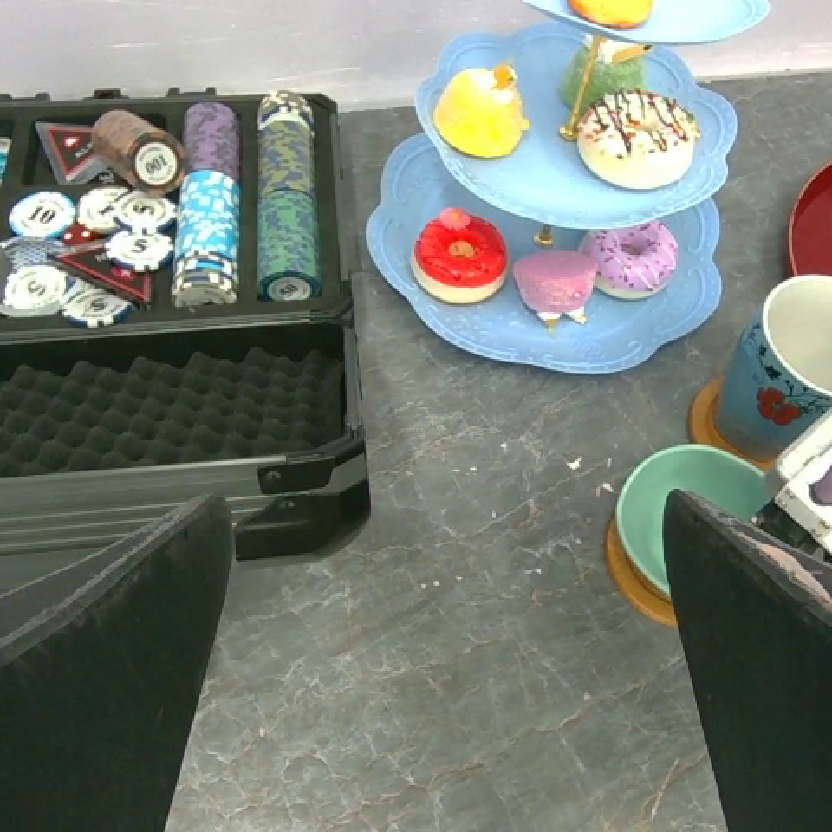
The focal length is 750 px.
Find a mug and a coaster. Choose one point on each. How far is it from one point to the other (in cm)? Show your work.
Mug: pixel (812, 345), depth ≈ 43.4 cm
Coaster: pixel (638, 590), depth ≈ 43.6 cm
Difference across the image ≈ 17.4 cm
Depth difference = 43.6 - 43.4 = 0.2 cm
Total distance = √(difference across the image² + depth difference²) = √(17.4² + 0.2²) = 17.4 cm
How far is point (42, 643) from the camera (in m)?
0.080
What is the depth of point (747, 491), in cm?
43.6
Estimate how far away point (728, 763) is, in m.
0.115
